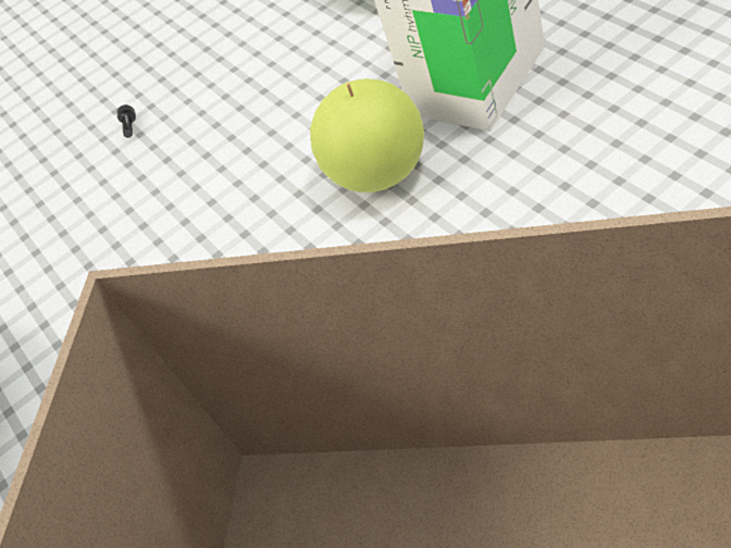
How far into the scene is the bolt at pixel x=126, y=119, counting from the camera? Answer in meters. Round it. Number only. 0.72
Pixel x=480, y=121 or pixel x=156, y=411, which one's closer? pixel x=156, y=411
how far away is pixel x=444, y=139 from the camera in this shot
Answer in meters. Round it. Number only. 0.62
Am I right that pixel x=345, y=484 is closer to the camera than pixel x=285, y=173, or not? yes
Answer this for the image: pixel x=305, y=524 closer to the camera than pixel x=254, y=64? yes
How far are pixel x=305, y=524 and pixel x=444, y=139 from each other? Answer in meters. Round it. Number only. 0.29
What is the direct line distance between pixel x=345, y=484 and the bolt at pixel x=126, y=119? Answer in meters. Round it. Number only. 0.39
